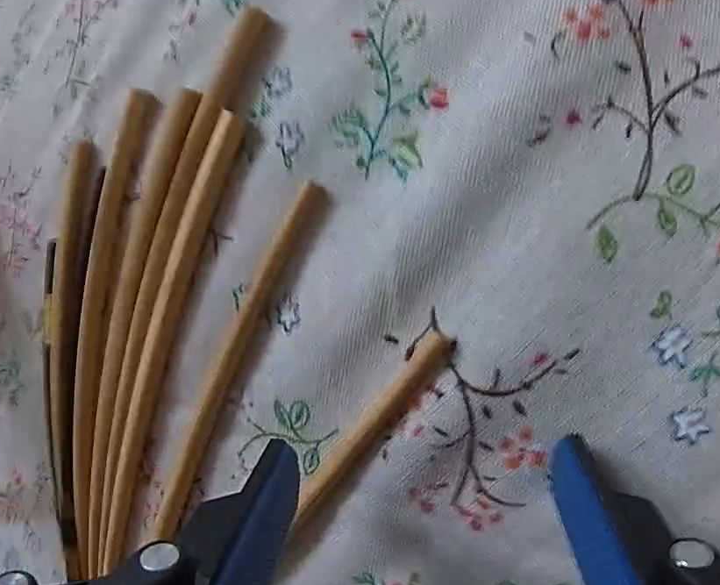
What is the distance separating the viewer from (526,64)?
0.366ft

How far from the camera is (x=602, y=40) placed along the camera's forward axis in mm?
103

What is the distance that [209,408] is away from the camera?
0.505ft

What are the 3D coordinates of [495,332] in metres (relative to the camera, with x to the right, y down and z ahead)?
(0.030, 0.009, 0.118)

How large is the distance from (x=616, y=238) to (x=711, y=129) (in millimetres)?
33

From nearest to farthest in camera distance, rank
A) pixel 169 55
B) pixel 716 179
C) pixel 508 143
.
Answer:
pixel 716 179 → pixel 508 143 → pixel 169 55

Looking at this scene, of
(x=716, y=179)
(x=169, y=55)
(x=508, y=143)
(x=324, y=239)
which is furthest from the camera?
(x=169, y=55)

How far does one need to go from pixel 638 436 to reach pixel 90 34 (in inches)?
9.20

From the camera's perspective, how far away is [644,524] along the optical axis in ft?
0.241

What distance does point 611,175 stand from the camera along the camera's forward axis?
10.5 cm

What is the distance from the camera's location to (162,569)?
0.233 feet

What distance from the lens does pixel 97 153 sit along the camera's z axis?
0.587 ft

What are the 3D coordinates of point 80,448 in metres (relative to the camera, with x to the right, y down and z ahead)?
(-0.110, 0.058, 0.183)

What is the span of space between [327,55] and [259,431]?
0.344 feet

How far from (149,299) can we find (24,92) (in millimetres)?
142

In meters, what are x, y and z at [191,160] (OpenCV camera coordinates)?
(-0.050, -0.039, 0.151)

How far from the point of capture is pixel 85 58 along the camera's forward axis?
184 mm

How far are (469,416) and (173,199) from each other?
10.4cm

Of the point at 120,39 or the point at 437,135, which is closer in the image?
the point at 437,135

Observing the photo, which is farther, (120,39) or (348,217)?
(120,39)

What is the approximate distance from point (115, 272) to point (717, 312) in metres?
0.179

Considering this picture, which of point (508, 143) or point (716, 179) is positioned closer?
point (716, 179)

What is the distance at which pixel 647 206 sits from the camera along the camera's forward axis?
102 mm
